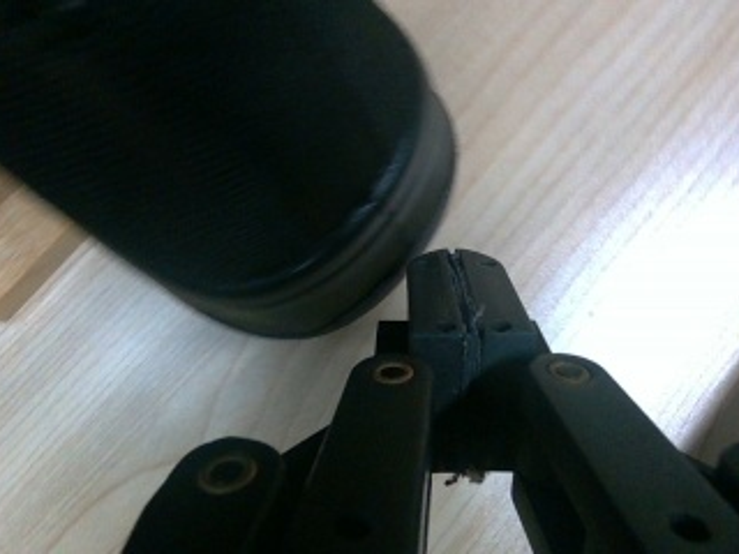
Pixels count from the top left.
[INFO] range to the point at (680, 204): 14.4 cm
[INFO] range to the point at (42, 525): 15.2 cm
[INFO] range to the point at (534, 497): 7.3 cm
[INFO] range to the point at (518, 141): 15.1 cm
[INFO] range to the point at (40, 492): 15.3 cm
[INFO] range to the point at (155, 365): 15.4 cm
